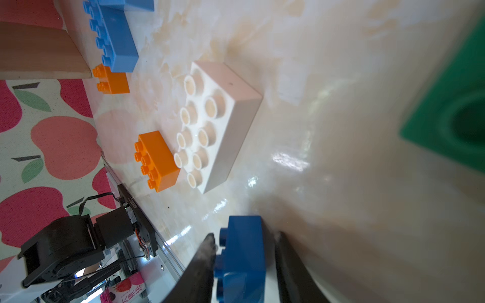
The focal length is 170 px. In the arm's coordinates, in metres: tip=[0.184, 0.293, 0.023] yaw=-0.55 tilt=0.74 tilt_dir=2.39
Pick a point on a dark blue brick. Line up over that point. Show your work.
Dark blue brick: pixel (242, 257)
Where the gripper would land: (258, 230)
Error right in the image ≈ 0.008 m (measured in the arm's xy plane; from this camera angle, the point appears left of the landing spot)
Error up in the image ≈ 0.007 m (measured in the arm's xy plane; from this camera angle, the point appears below the landing spot)
Image right, in the arm's axes = (cos(yaw), sin(yaw)) = (cos(-0.55), sin(-0.55)) = (0.853, -0.523)
Image up, in the arm's axes = (-sin(yaw), cos(yaw)) = (0.523, 0.853)
Move = error right × image right + error up × image up = 0.008 × (0.853, -0.523) + 0.007 × (0.523, 0.853) = (0.010, 0.002) m
Target = tip + move = (0.184, 0.293) + (0.010, 0.002) = (0.194, 0.295) m
Distance to move = √(0.010² + 0.002²) = 0.010 m
Lined up already (within 0.02 m)? 0.010 < 0.02, so yes
